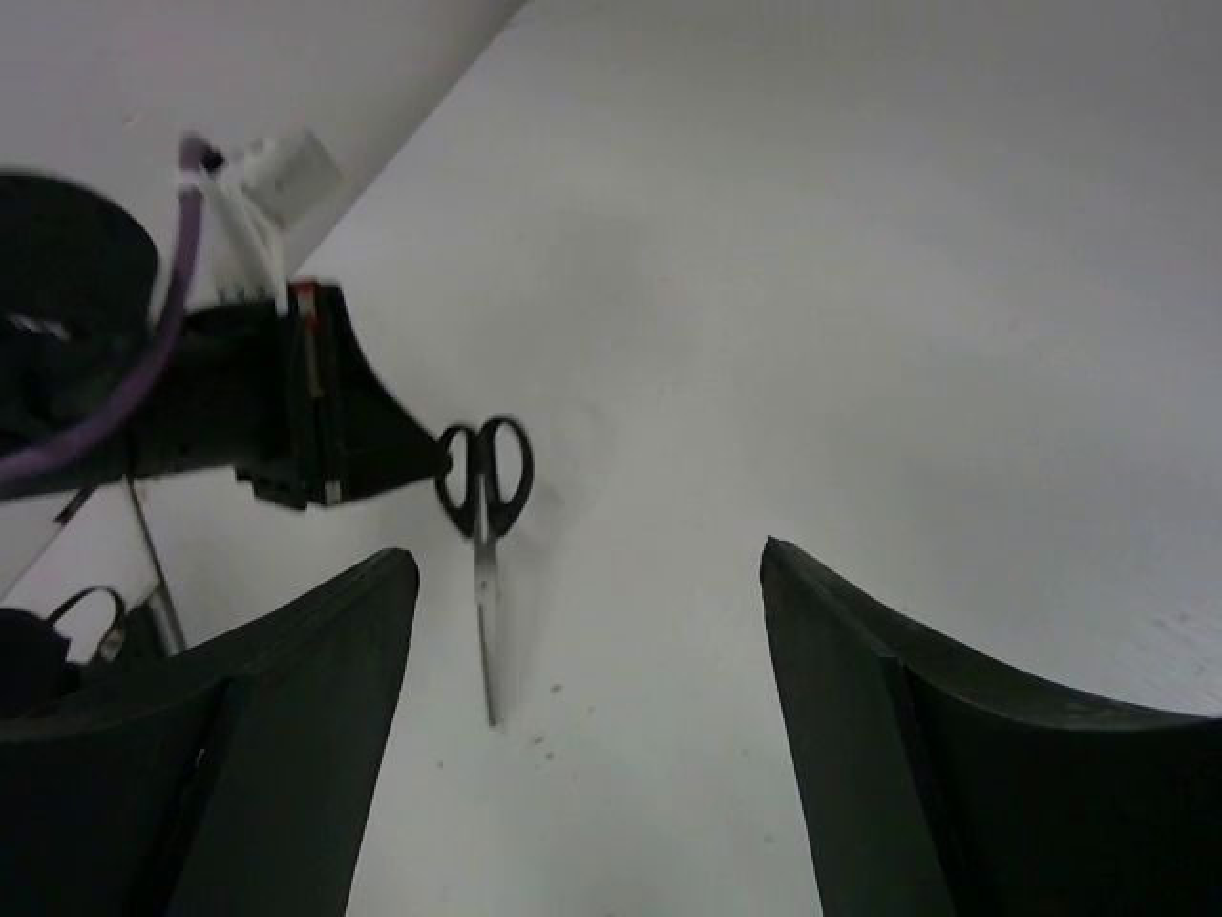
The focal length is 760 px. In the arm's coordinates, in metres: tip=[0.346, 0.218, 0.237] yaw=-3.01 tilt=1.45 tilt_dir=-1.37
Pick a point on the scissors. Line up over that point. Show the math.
Scissors: pixel (485, 516)
Spot straight below the gripper: (848, 753)
Offset right in the picture ≈ -0.152 m
Offset up in the picture ≈ 0.121 m
Picture right, in the arm's axes = (cos(yaw), sin(yaw)) = (cos(-3.01), sin(-3.01)) = (-0.991, -0.131)
Picture up, in the arm's axes = (-sin(yaw), cos(yaw)) = (0.131, -0.991)
Move = offset right × picture right + offset up × picture up = -0.152 × (-0.991, -0.131) + 0.121 × (0.131, -0.991) = (0.166, -0.100) m
New position = tip + move = (0.346, 0.218) + (0.166, -0.100) = (0.512, 0.118) m
Length of the move = √(0.166² + (-0.100)²) = 0.194 m
Already lined up (within 0.02 m)? 0.194 ≥ 0.02, so no
